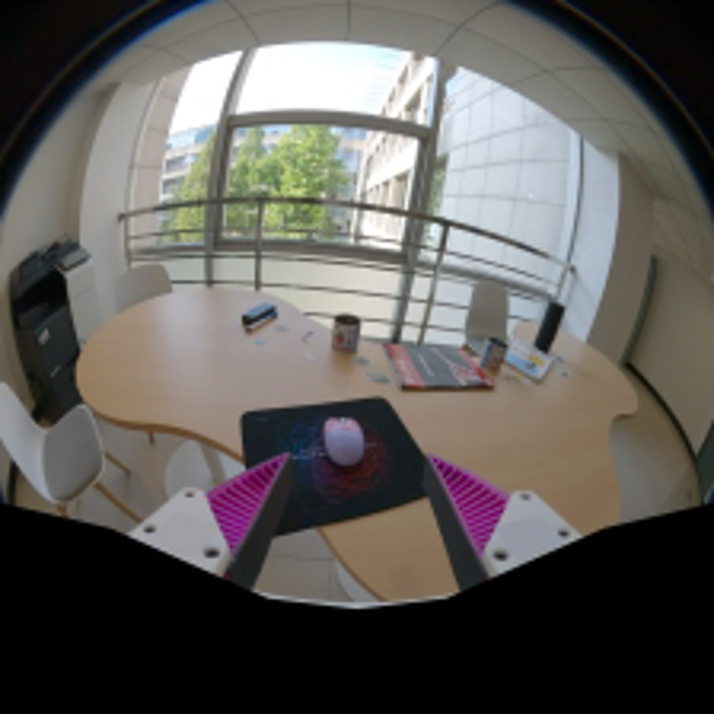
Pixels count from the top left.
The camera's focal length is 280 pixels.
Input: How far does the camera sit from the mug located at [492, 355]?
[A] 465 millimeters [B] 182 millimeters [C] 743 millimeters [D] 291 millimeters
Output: C
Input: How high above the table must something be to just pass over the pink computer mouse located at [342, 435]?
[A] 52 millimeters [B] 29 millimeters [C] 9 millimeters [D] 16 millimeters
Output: A
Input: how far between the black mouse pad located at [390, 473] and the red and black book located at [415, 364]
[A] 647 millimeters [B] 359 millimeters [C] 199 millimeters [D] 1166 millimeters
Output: B
